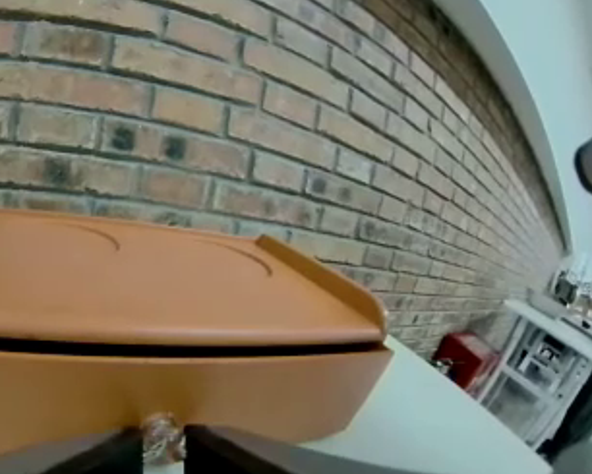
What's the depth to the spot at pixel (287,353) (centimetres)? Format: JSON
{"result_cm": 12.7}
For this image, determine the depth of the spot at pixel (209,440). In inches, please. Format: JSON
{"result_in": 2.9}
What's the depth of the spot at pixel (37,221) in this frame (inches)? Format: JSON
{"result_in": 5.3}
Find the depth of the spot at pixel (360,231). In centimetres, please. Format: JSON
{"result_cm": 72.3}
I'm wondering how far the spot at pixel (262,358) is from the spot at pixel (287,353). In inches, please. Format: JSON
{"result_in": 0.6}
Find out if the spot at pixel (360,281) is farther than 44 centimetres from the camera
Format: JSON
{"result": true}
